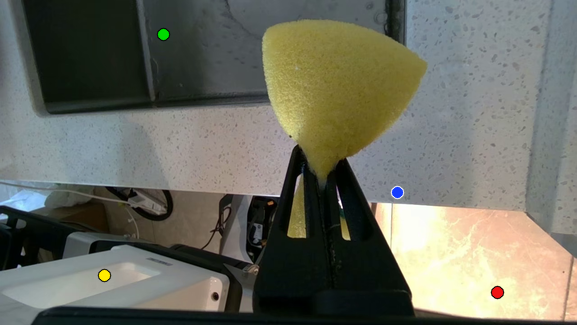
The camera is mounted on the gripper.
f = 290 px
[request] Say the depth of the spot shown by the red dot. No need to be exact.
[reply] I'd say 1.11m.
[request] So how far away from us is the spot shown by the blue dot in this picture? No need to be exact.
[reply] Close to 0.29m.
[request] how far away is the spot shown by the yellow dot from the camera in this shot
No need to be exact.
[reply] Depth: 0.36m.
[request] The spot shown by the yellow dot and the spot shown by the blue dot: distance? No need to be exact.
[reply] Best guess: 0.36m.
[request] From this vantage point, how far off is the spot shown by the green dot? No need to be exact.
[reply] Around 0.59m.
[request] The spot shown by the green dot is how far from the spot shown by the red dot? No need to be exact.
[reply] Roughly 1.42m in a straight line.
